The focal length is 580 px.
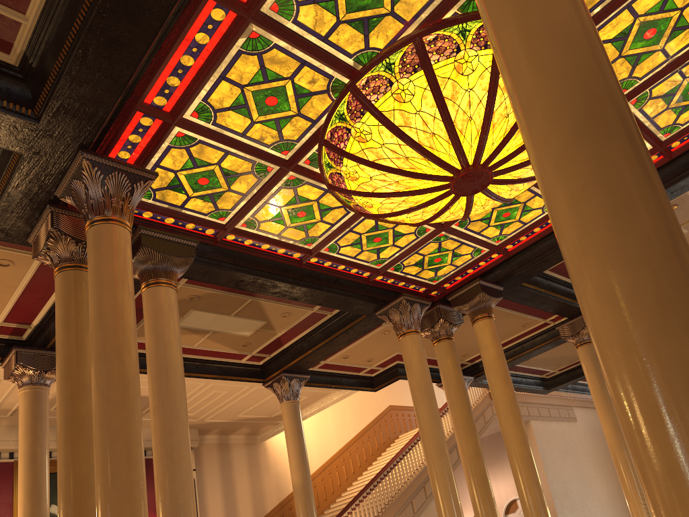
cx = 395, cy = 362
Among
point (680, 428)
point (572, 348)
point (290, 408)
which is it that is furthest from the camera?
point (572, 348)

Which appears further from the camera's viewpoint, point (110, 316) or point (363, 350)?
point (363, 350)

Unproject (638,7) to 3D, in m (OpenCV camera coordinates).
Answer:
(2.13, -3.11, 5.13)

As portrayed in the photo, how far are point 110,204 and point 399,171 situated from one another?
104 inches

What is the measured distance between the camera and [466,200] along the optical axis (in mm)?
6367

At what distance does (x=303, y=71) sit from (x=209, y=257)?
8.92ft

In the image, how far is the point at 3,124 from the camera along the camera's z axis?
4.51 meters

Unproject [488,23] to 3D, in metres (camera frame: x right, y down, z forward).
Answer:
(0.35, -1.26, 2.18)

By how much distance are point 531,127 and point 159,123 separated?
4317 mm

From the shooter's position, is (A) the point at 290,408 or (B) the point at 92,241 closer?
(B) the point at 92,241

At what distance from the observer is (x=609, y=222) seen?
1.72 meters

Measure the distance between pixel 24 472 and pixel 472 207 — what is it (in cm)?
645

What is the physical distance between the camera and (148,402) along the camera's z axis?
12.0 meters

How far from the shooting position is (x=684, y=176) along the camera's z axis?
7.44m

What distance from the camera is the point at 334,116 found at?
542cm

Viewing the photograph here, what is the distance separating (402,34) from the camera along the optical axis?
486cm

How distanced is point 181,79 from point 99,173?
3.44ft

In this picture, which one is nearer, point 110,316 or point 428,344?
point 110,316

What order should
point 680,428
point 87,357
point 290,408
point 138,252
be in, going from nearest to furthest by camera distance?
point 680,428 → point 87,357 → point 138,252 → point 290,408

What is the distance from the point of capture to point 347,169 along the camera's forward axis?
5.92 m

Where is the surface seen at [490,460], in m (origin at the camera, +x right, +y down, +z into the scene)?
(3.53, 3.42, 20.43)

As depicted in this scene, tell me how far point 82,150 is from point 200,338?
4.85 metres

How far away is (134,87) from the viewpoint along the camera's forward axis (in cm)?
476
